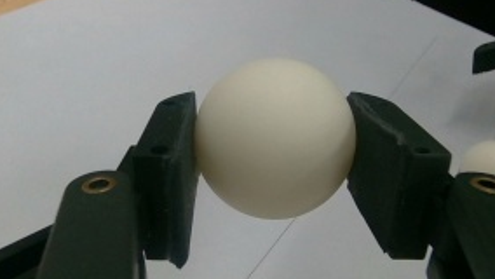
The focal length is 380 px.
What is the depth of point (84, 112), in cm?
26.6
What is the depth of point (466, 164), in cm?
27.3
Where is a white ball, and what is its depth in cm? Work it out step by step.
Location: (274, 140)
Endpoints: (219, 82), (331, 194)
Span in the image = √((331 − 219)² + (194 − 82)²) = 158 px
Real span ≈ 4.4 cm
Depth = focal length × real span / span in the image = 380 × 4.4 / 158 = 10.6 cm
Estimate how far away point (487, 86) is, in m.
0.38
